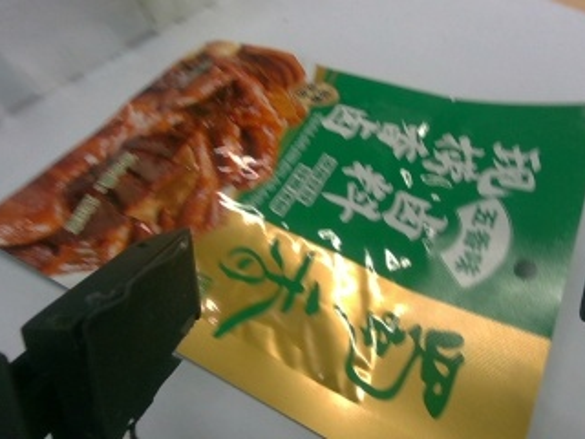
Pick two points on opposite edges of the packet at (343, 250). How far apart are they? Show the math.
True size ~ 23.3 cm
Endpoints: (17, 193), (561, 289)
Apparent size = sqrt((561 - 17)**2 + (289 - 193)**2) = 552 px
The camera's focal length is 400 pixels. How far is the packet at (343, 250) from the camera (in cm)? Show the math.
Depth = focal length * true size / apparent size = 400 * 23.3 / 552 = 16.9 cm
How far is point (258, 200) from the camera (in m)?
0.171
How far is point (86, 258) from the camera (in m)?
0.162
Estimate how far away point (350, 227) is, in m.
0.163
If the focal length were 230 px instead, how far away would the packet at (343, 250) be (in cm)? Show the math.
Depth = focal length * true size / apparent size = 230 * 23.3 / 552 = 9.7 cm
